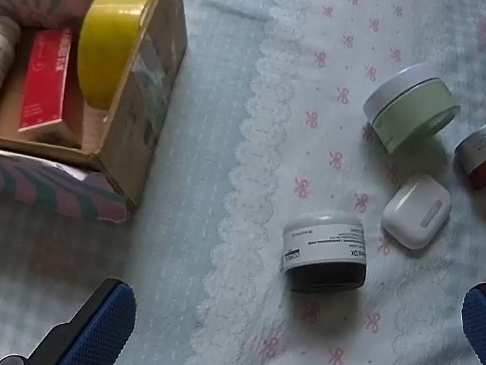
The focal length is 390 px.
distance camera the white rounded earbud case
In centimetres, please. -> About 28.8 cm from the camera.
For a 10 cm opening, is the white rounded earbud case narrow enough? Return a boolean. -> true
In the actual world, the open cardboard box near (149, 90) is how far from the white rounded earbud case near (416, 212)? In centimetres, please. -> About 21.5 cm.
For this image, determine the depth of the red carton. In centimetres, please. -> Close to 25.7 cm.
